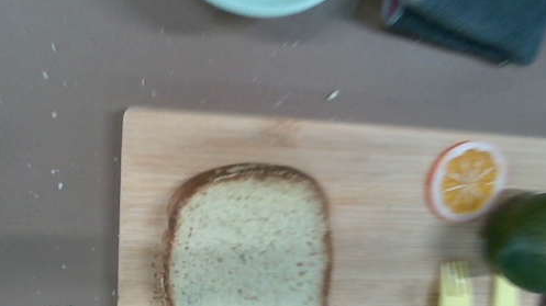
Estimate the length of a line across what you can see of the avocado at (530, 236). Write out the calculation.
True size ≈ 6.4 cm
Edges: (530, 193), (530, 291)
Apparent size = 291 − 193 = 98 px
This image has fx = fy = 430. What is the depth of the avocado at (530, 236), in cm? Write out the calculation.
Depth = focal length × true size ÷ apparent size = 430 × 6.4 ÷ 98 = 28.1 cm
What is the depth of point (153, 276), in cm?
28.0
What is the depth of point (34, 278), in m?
0.280
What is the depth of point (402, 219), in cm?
29.6
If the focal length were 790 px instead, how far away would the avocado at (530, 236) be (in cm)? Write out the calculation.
Depth = focal length × true size ÷ apparent size = 790 × 6.4 ÷ 98 = 51.6 cm
